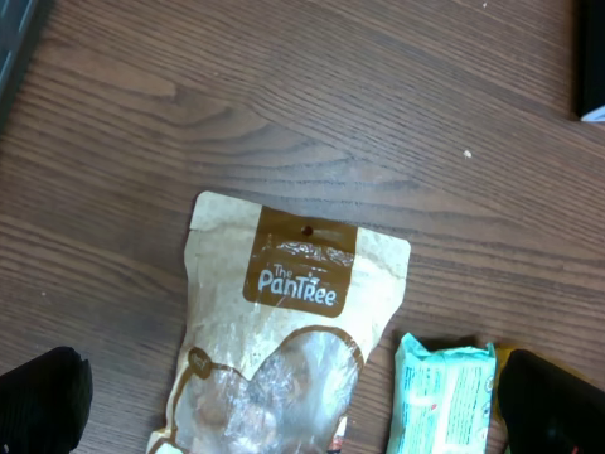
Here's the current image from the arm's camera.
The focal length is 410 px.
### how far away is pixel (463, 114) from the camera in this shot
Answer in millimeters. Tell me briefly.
Seen from the camera, pixel (463, 114) lies at a depth of 313 mm.

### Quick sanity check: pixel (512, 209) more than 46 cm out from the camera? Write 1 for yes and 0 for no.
0

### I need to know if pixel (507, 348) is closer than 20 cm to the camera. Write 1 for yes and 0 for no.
0

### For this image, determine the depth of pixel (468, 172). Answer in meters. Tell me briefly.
From the viewpoint of this photo, pixel (468, 172) is 0.317 m away.

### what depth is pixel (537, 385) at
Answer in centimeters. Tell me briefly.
From the lens, pixel (537, 385) is about 8.2 cm away.

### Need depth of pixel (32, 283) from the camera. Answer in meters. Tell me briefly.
In camera coordinates, pixel (32, 283) has a depth of 0.268 m.

